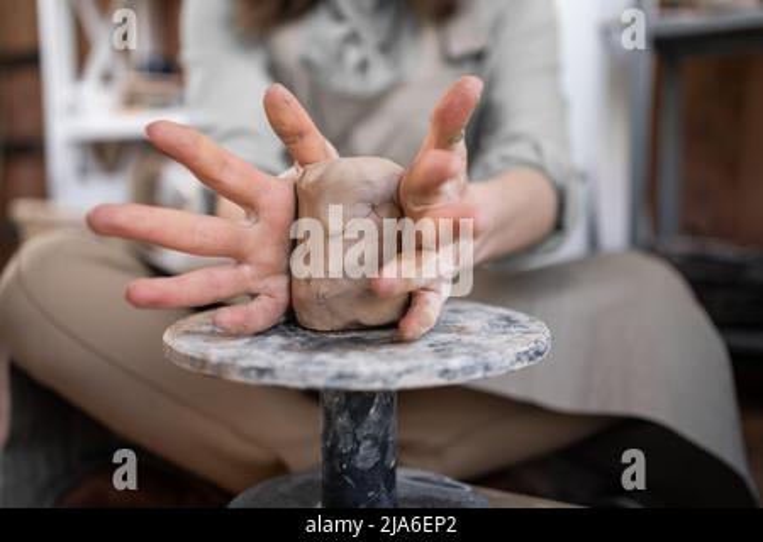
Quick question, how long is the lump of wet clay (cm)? 11.5 cm
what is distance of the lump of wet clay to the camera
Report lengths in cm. 83.4 cm
